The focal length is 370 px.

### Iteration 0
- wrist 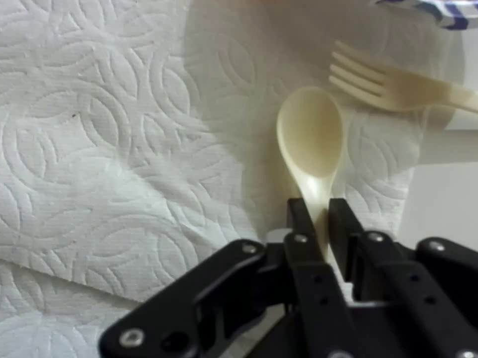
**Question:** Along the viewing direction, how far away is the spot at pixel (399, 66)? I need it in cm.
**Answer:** 18.8 centimeters

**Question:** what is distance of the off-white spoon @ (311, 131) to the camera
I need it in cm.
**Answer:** 17.7 centimeters


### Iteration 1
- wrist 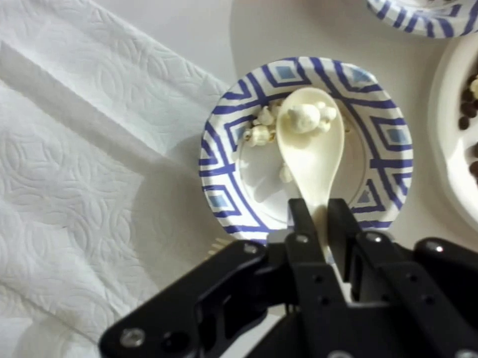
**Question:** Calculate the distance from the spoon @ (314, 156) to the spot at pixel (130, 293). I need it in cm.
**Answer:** 22.4 centimeters

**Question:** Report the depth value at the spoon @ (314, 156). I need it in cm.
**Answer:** 17.0 centimeters

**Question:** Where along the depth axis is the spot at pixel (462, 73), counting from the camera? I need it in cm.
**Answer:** 26.3 centimeters

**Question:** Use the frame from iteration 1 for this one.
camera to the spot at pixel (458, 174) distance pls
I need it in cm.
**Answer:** 26.4 centimeters

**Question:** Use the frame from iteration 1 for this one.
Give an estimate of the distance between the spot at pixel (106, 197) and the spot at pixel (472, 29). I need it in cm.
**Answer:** 28.6 centimeters

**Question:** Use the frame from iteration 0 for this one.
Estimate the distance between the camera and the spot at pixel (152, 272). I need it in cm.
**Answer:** 17.3 centimeters

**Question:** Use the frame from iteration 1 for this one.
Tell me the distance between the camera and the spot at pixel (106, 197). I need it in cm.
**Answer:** 30.7 centimeters

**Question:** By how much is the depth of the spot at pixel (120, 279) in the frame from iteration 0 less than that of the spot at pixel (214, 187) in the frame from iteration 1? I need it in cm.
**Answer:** 9.5 centimeters

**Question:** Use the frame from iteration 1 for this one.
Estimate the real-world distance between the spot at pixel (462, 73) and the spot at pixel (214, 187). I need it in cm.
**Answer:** 20.1 centimeters

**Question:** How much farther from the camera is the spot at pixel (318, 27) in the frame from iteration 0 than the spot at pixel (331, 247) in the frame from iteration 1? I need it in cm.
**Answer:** 2.8 centimeters

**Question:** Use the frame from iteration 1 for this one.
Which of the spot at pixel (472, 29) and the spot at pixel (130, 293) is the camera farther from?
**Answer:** the spot at pixel (130, 293)

